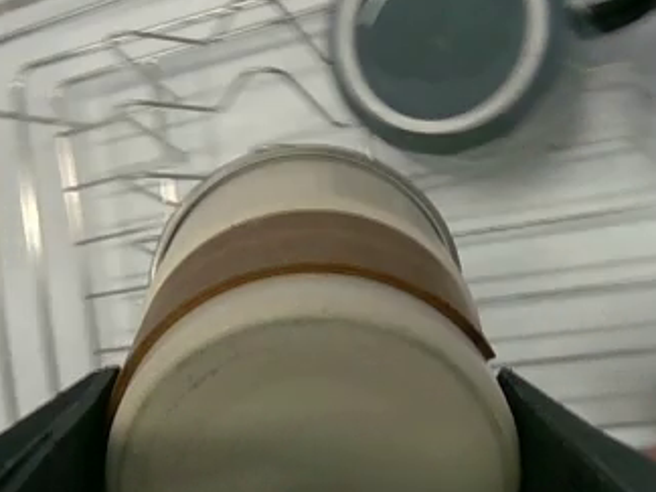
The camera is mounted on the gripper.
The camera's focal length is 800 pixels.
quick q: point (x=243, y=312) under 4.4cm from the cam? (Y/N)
N.
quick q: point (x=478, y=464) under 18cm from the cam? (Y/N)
Y.
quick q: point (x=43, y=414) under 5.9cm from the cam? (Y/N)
N.
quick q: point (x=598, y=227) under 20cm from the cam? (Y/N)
N.
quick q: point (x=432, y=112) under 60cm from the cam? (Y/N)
Y.
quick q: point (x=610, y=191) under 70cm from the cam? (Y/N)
Y.
